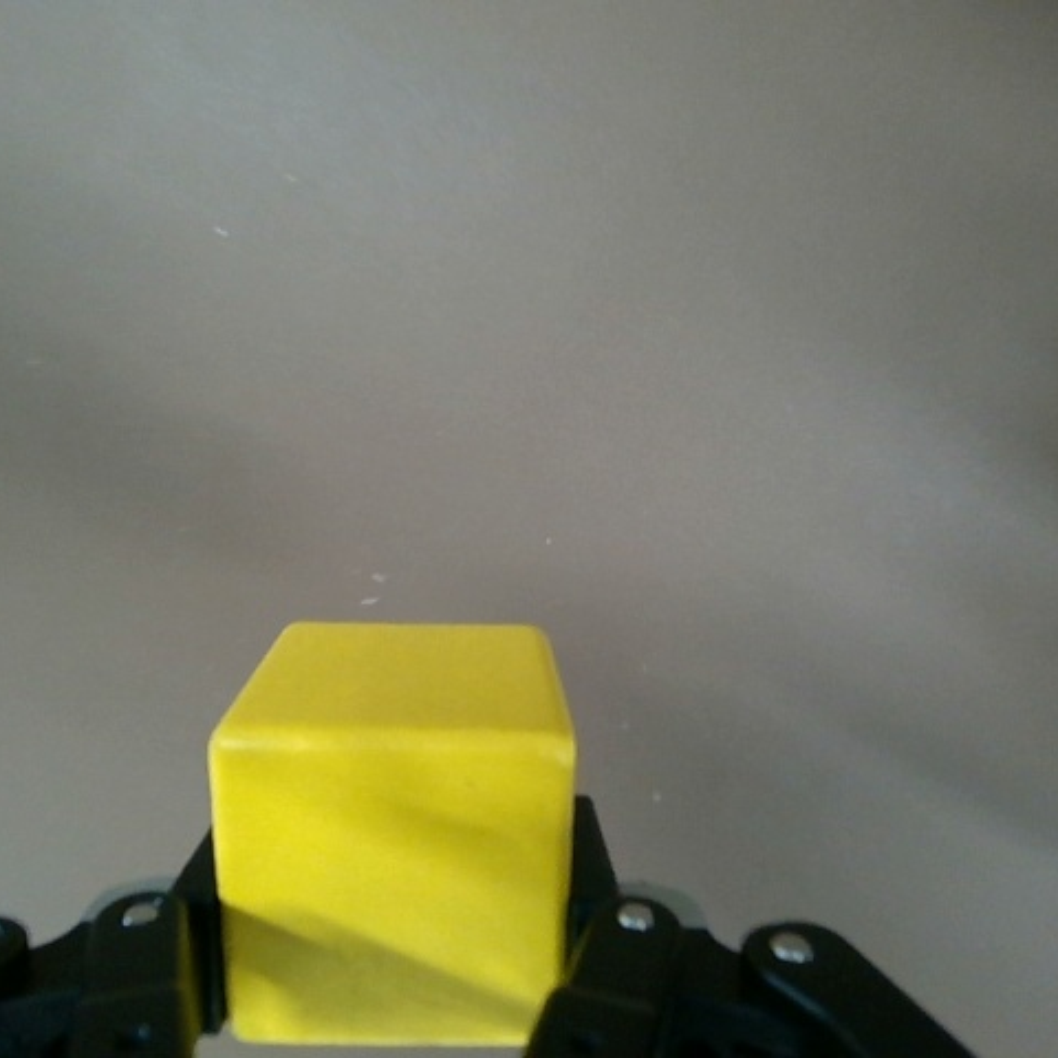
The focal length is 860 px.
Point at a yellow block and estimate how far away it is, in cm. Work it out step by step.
Pixel: (391, 761)
Edges: (214, 834), (569, 834)
Span in pixels = 569 - 214 = 355 px
Real span: about 4.9 cm
Depth = focal length * real span / span in pixels = 860 * 4.9 / 355 = 11.9 cm
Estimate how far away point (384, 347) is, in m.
0.340
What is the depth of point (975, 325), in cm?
32.0
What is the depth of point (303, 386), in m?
0.346
